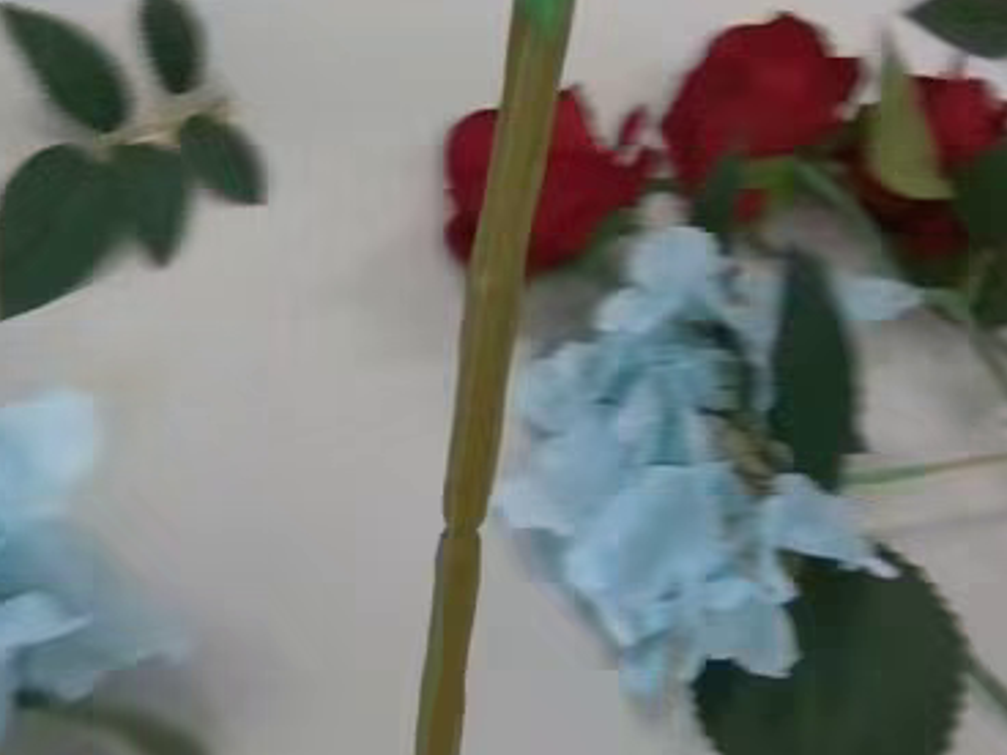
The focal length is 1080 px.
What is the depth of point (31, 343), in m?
0.381
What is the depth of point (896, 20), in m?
0.589
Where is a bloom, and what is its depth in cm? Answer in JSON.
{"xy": [783, 86], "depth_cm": 43.0}
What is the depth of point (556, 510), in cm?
38.7
